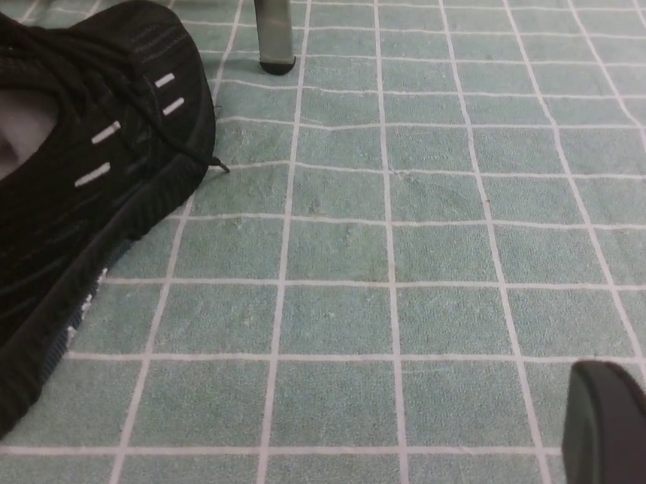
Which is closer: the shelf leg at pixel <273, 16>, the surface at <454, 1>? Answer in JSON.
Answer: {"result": "shelf leg at pixel <273, 16>"}
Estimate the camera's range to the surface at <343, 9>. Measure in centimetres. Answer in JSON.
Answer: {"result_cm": 47.9}
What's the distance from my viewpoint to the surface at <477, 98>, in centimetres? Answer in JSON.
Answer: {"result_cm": 40.1}
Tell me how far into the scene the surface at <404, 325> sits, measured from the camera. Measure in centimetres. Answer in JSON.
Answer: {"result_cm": 27.8}
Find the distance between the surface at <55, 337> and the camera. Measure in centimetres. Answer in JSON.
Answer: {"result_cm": 25.5}
